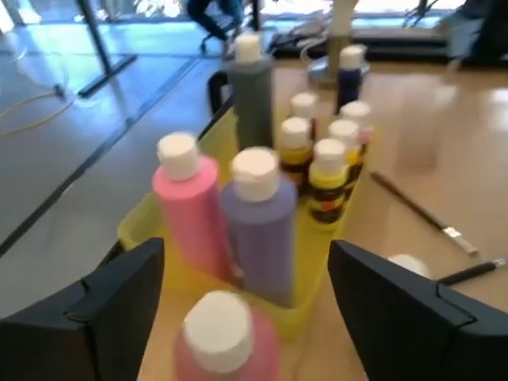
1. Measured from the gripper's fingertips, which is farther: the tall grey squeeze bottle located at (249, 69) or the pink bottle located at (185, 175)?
The tall grey squeeze bottle.
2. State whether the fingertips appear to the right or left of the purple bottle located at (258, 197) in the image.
Left.
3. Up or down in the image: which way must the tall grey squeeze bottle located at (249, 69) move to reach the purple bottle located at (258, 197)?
Down.
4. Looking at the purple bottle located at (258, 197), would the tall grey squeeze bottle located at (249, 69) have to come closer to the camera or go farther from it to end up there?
Closer.
